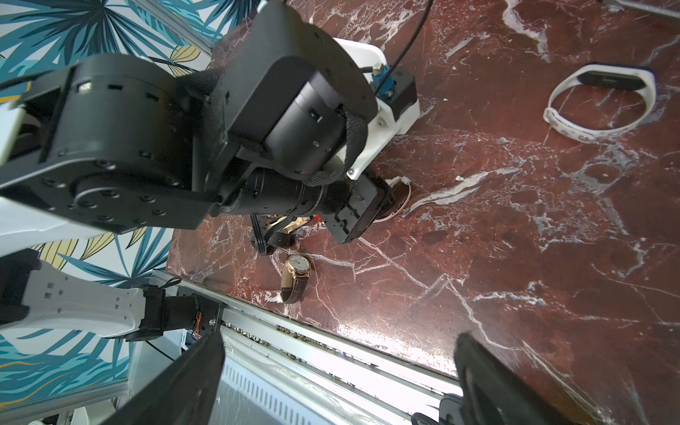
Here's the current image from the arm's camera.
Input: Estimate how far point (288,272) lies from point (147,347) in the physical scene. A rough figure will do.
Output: approx. 568 mm
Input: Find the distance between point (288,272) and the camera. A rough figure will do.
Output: approx. 382 mm
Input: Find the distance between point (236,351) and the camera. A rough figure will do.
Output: approx. 433 mm
